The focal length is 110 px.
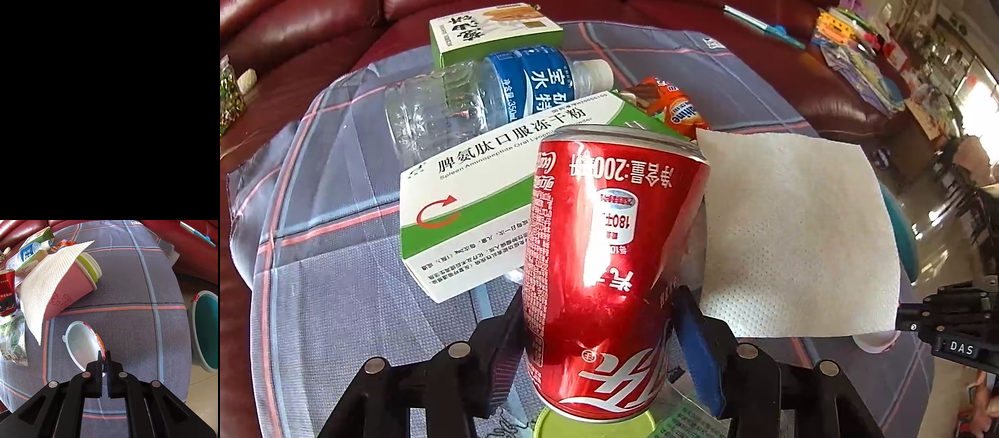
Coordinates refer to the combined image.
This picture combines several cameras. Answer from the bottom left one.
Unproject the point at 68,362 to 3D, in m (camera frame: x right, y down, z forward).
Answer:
(-0.057, 0.048, 0.138)

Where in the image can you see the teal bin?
(212, 330)

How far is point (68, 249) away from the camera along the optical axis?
0.098 metres

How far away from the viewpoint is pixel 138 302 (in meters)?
0.150

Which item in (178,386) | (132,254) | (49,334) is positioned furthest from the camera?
(132,254)

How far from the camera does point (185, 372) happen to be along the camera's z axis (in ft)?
0.392

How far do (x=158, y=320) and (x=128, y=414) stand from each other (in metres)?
0.127

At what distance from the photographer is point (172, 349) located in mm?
130

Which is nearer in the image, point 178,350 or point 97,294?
point 178,350

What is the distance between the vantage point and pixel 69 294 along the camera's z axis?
116 millimetres

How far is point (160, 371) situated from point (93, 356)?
0.094 meters

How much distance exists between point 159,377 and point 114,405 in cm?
7.2

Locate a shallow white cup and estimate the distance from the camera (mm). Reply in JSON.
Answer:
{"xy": [83, 346], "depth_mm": 128}

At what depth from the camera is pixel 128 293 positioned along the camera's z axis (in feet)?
0.507

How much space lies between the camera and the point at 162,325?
13.9 centimetres

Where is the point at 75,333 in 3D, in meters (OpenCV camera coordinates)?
(-0.042, 0.006, 0.127)

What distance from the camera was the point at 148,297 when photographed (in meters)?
0.151

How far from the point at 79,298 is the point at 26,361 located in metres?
0.147
